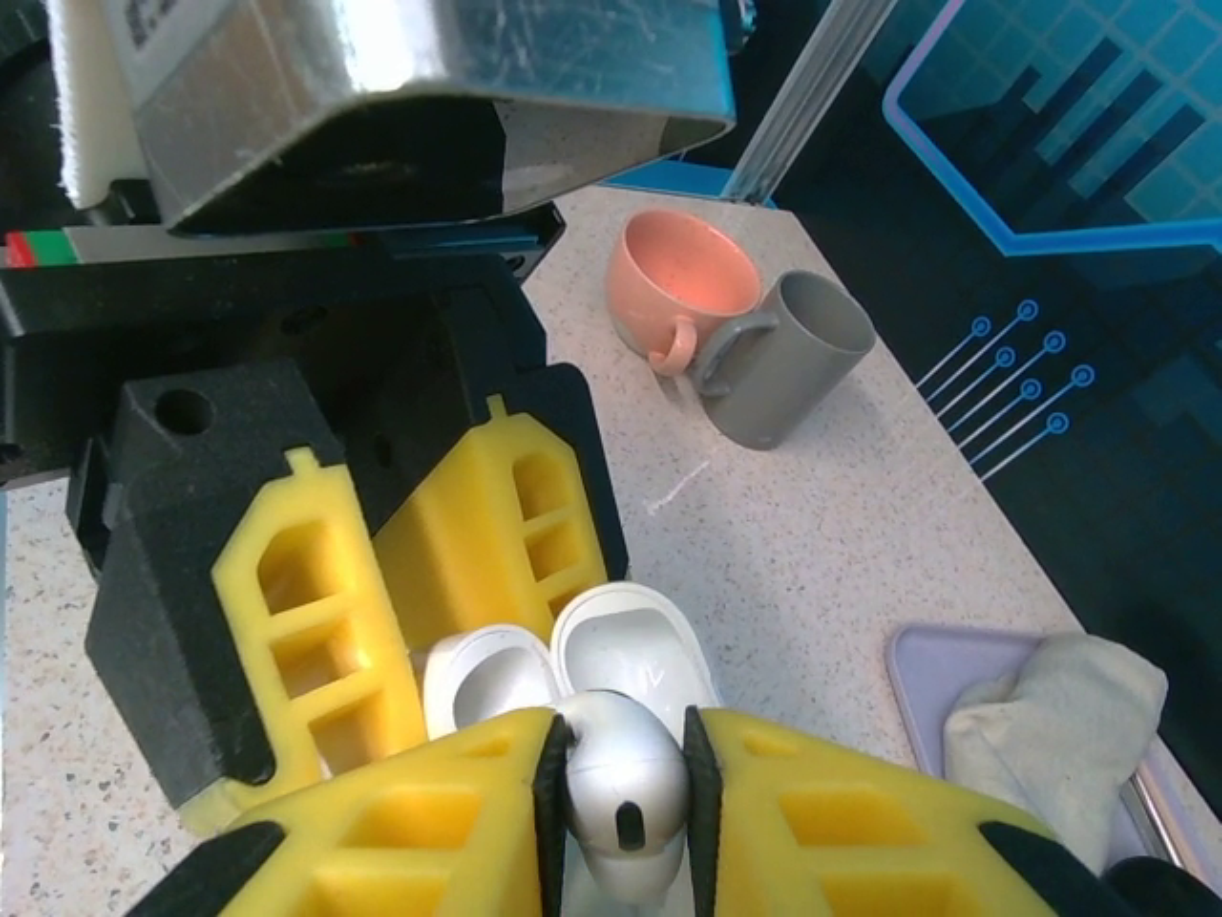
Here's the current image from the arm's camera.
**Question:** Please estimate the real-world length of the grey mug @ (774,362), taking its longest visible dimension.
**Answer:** The maximum extent of the grey mug @ (774,362) is roughly 13.4 cm.

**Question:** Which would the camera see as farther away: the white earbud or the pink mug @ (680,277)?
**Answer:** Of the pair the white earbud and the pink mug @ (680,277), the one farther out is the pink mug.

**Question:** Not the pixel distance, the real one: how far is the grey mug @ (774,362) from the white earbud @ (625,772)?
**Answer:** The estimated distance from the white earbud @ (625,772) to the grey mug @ (774,362) is 45.9 cm.

